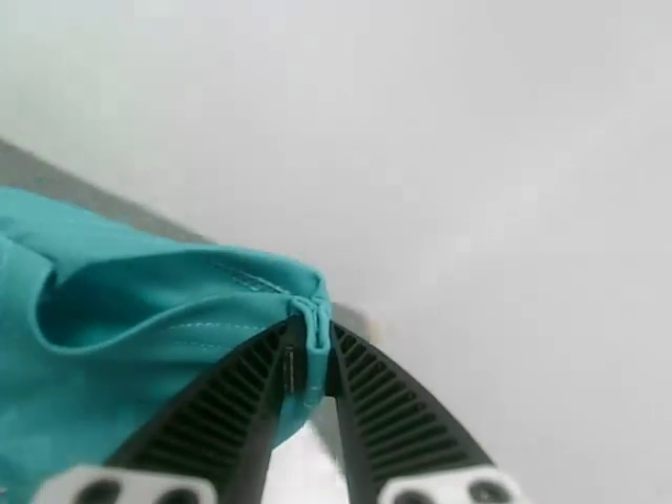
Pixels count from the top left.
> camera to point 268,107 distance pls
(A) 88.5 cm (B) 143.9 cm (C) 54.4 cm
C
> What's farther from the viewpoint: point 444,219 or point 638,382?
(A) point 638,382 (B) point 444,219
B
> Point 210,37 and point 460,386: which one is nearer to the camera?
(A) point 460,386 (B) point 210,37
B
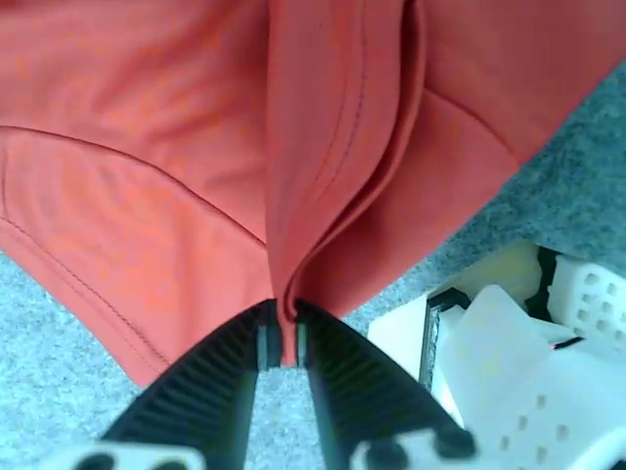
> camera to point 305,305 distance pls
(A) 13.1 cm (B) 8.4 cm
A
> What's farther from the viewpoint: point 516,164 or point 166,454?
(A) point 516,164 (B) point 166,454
A
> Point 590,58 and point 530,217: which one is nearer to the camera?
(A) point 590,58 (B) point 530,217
A
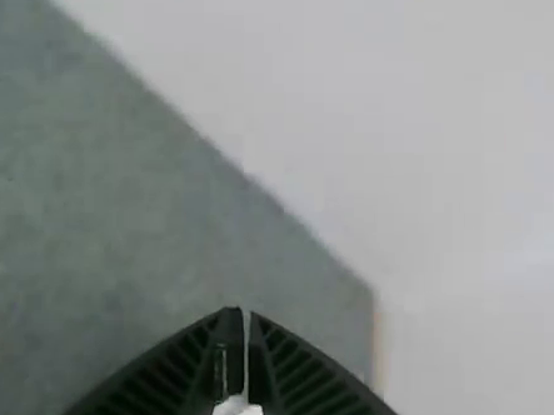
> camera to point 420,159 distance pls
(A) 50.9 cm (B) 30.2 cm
A
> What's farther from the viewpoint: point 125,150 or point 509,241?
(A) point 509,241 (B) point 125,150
A
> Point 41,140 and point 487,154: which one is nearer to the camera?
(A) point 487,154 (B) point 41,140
B
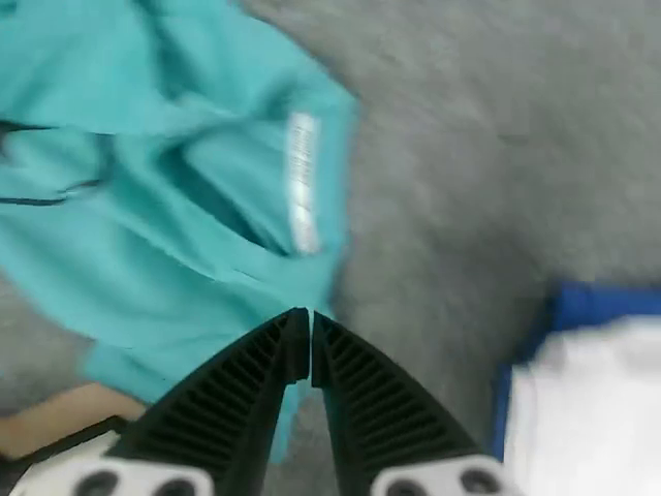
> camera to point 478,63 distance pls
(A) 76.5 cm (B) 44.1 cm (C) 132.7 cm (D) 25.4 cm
D
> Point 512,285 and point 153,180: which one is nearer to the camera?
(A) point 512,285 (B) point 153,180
B
